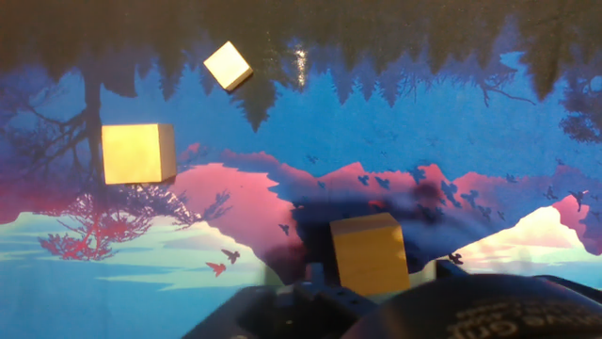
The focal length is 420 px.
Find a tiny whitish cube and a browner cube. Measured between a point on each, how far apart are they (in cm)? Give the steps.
Tiny whitish cube: at (228, 65), depth: about 38.2 cm
Browner cube: at (370, 253), depth: about 37.2 cm
Offset in the image plane: about 20.9 cm
Depth offset = 38.2 - 37.2 = 1.0 cm
Total distance = sqrt(offset in the image plane^2 + depth offset^2) = sqrt(20.9^2 + 1.0^2) = 20.9 cm
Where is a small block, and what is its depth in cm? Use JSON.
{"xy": [138, 153], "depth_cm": 36.9}
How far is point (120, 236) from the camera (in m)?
0.427
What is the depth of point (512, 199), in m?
0.428
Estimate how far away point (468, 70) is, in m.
0.414
